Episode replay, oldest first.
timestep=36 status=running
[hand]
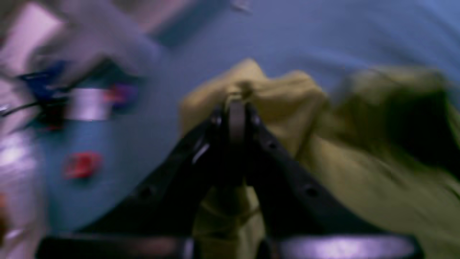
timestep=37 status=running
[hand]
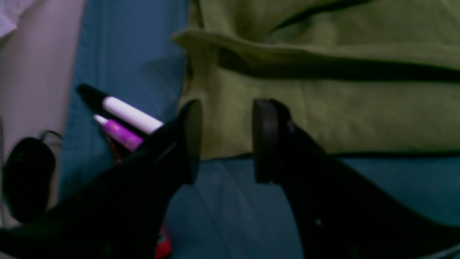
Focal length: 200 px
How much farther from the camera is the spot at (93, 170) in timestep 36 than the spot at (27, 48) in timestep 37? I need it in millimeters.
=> 66
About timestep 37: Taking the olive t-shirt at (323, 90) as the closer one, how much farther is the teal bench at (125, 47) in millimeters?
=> 55
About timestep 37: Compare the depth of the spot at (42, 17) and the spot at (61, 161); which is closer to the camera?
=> spot at (61, 161)
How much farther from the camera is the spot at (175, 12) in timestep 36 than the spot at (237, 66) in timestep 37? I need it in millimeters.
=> 225
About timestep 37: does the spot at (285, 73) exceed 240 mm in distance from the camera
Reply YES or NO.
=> NO
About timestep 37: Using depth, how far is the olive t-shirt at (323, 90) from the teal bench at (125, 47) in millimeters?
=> 212
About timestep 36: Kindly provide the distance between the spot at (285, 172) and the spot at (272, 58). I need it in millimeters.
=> 250
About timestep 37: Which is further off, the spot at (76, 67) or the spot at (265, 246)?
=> spot at (76, 67)
